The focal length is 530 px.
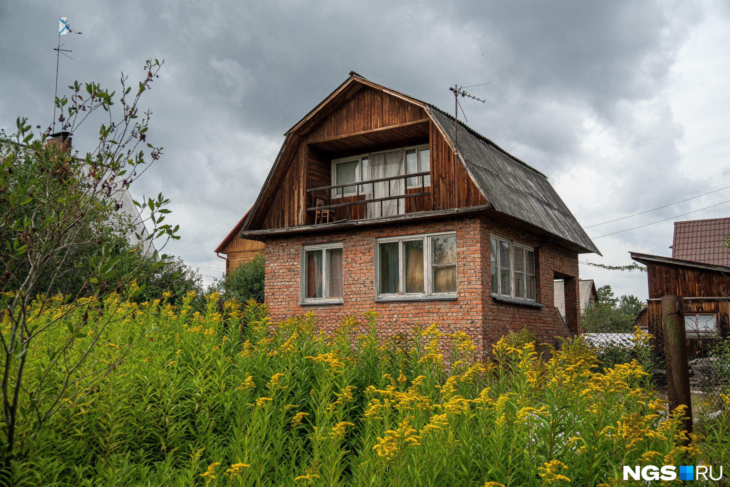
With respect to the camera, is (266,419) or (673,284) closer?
(266,419)

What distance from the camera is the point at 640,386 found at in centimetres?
618

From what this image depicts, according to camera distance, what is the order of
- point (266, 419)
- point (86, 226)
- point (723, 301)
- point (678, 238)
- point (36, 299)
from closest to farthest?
1. point (266, 419)
2. point (86, 226)
3. point (36, 299)
4. point (723, 301)
5. point (678, 238)

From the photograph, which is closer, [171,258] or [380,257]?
[171,258]

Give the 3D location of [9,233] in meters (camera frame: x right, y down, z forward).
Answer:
(-3.28, -0.10, 4.90)

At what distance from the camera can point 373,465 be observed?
323 centimetres

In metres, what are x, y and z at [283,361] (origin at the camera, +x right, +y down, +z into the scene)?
(-0.89, 1.28, 5.80)

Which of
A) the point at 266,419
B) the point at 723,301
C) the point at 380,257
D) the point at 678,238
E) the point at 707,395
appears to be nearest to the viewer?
the point at 266,419

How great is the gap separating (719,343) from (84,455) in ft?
31.8

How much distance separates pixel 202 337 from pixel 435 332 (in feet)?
9.32

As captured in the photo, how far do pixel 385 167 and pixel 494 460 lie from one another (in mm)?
11905

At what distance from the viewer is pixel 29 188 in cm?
415

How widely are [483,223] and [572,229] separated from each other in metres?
6.72

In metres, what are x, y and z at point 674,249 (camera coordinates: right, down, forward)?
(14.33, 0.29, 24.61)

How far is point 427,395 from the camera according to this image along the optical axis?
5211mm

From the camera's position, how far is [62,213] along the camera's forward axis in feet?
15.4

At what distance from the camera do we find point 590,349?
538 cm

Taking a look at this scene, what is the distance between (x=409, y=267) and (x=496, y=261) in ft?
7.00

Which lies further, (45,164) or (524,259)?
(524,259)

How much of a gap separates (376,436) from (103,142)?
3.44m

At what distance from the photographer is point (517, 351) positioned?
535 centimetres

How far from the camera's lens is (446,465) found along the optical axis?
3.63 metres

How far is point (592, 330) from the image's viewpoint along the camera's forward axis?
27125 mm
